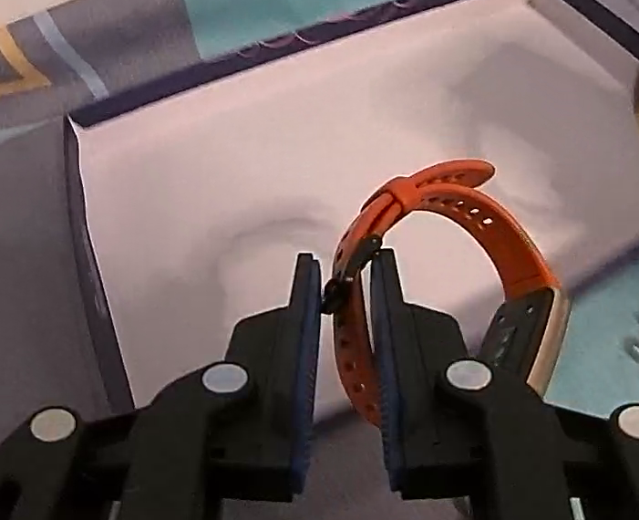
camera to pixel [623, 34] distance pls Around 10.3 inches.
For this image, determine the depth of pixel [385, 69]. Around 11.6 inches.
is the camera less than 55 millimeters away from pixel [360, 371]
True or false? False.
